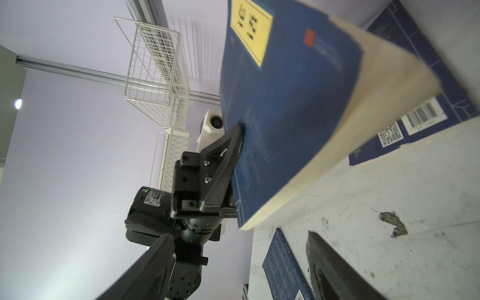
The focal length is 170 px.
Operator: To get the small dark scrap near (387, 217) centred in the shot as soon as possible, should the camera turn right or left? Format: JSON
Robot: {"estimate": "right"}
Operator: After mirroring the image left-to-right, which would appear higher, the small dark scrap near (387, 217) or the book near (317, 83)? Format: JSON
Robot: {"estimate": "the book"}
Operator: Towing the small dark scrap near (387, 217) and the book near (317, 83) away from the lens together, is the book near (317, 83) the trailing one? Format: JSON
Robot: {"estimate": "yes"}
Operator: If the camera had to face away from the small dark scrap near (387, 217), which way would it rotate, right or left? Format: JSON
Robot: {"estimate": "left"}
